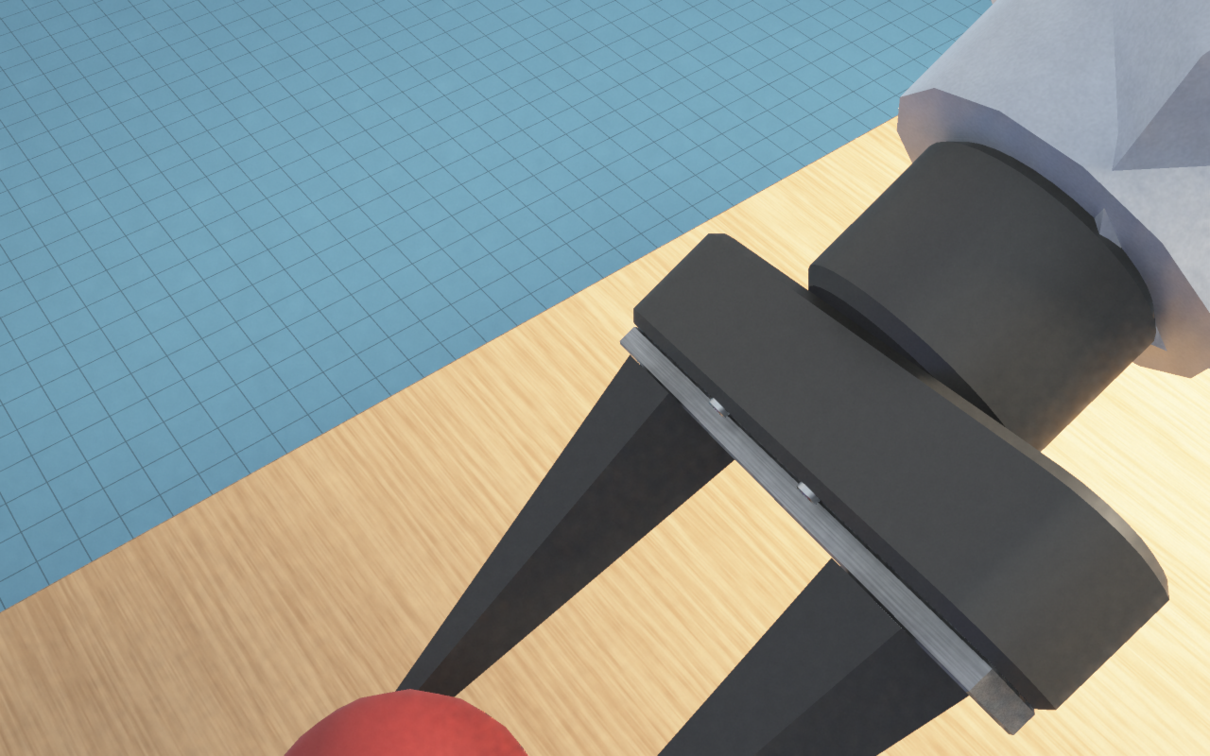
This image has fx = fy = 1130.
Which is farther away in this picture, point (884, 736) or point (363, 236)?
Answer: Point (363, 236)
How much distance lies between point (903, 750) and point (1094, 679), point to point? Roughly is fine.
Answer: 75 mm
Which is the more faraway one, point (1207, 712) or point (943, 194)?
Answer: Point (1207, 712)
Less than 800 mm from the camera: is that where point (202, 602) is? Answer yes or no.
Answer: Yes
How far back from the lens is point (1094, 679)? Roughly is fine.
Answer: 387 mm
